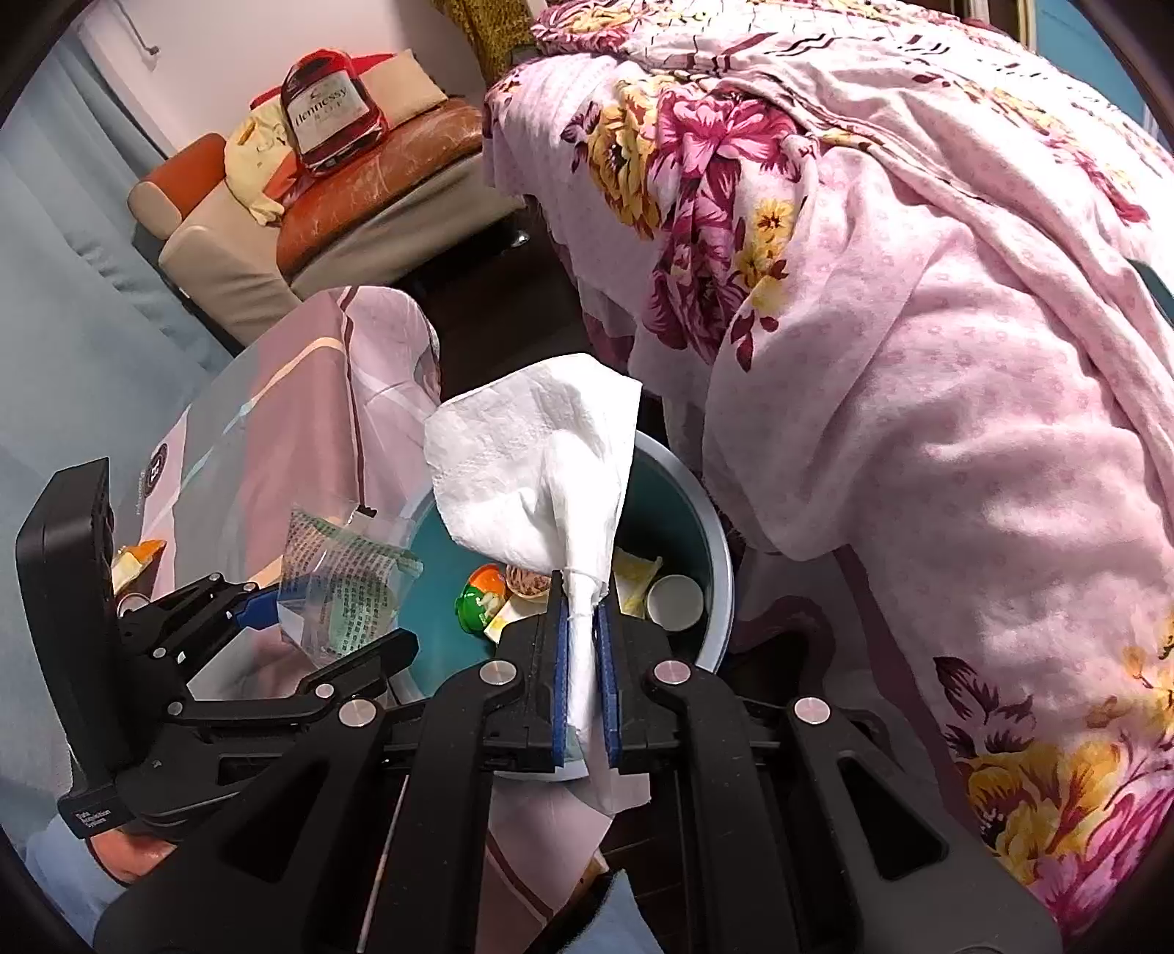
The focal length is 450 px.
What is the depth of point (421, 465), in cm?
47.4
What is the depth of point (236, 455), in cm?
33.7
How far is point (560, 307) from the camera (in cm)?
104.8
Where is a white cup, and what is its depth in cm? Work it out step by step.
Location: (673, 600)
Edge pixels: (675, 574), (675, 632)
Span in the image = 632 - 574 = 58 px
True span ≈ 4.3 cm
Depth = focal length × true span / span in the image = 450 × 4.3 / 58 = 33.4 cm
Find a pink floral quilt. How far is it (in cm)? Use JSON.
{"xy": [918, 368], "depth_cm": 13.1}
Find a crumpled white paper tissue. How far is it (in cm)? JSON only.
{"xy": [536, 478], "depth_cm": 13.2}
